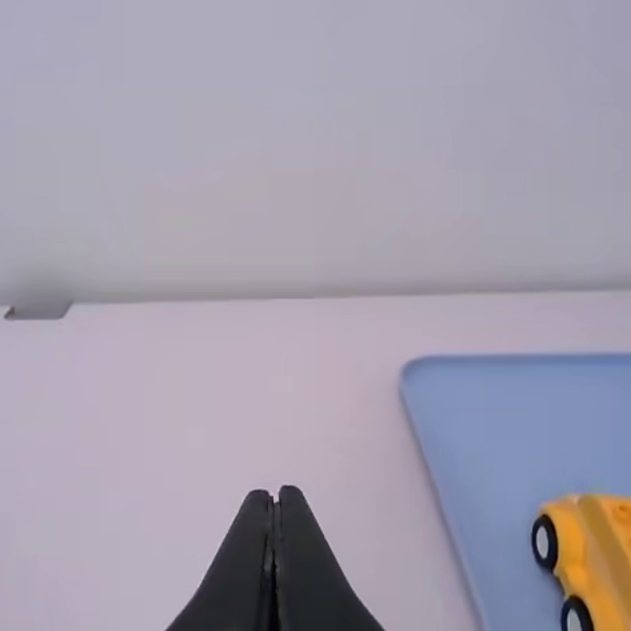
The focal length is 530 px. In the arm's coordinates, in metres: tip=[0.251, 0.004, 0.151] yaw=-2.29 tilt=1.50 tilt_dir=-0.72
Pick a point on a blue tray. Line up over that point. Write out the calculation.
Blue tray: at (518, 432)
Going straight down, the gripper lands: below the picture
Error right in the picture ≈ 0.178 m
Error up in the picture ≈ 0.233 m
Picture right, in the arm's axes = (cos(yaw), sin(yaw)) = (cos(-2.29), sin(-2.29)) = (-0.659, -0.752)
Picture up, in the arm's axes = (-sin(yaw), cos(yaw)) = (0.752, -0.659)
Move = error right * picture right + error up * picture up = 0.178 * (-0.659, -0.752) + 0.233 * (0.752, -0.659) = (0.058, -0.287) m
Goal = tip + move = (0.251, 0.004) + (0.058, -0.287) = (0.309, -0.283) m
Distance to move = sqrt(0.058^2 + (-0.287)^2) = 0.293 m
Lined up before moving (within 0.02 m)? 0.293 >= 0.02, so no
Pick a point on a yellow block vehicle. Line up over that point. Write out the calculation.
Yellow block vehicle: at (622, 559)
Going straight down, the gripper lands: below the picture
Error right in the picture ≈ 0.158 m
Error up in the picture ≈ 0.089 m
Picture right, in the arm's axes = (cos(yaw), sin(yaw)) = (cos(-2.29), sin(-2.29)) = (-0.659, -0.752)
Picture up, in the arm's axes = (-sin(yaw), cos(yaw)) = (0.752, -0.659)
Move = error right * picture right + error up * picture up = 0.158 * (-0.659, -0.752) + 0.089 * (0.752, -0.659) = (-0.037, -0.177) m
Goal = tip + move = (0.251, 0.004) + (-0.037, -0.177) = (0.214, -0.173) m
Distance to move = sqrt((-0.037)^2 + (-0.177)^2) = 0.181 m
Lined up before moving (within 0.02 m)? 0.181 >= 0.02, so no
